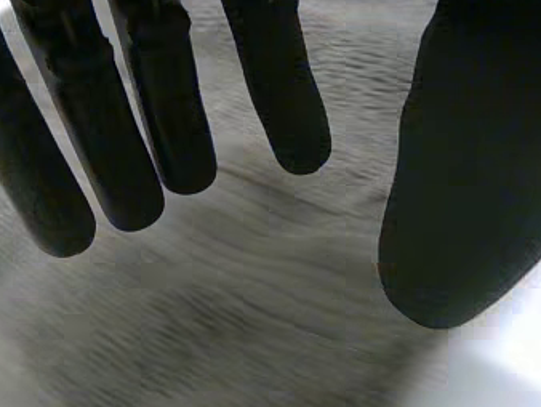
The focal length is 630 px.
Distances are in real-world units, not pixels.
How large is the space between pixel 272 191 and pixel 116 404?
7.7cm

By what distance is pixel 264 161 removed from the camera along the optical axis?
7.94 inches

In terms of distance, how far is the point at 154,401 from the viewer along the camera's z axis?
0.493 feet

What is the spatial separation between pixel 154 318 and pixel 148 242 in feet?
0.10

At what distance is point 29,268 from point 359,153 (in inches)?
4.52

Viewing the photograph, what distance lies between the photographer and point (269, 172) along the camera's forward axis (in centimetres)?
19.7

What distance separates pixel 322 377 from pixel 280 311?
0.02 m

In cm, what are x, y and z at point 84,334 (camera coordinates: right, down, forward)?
(-5.4, 3.8, 17.6)

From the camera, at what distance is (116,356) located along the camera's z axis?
16.6 centimetres

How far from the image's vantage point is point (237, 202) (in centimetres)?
19.2

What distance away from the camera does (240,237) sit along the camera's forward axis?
0.595 feet

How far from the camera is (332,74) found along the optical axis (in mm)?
221

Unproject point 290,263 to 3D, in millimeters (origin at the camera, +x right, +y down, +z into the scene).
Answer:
(5, 16, 168)

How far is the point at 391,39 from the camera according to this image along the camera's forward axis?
0.23 metres

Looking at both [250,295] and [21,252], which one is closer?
[250,295]

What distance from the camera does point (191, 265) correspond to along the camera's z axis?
0.18 metres

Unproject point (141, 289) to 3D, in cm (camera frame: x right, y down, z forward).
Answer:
(-3.8, 2.5, 18.0)

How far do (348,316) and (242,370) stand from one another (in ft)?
0.09

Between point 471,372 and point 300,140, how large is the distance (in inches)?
2.71
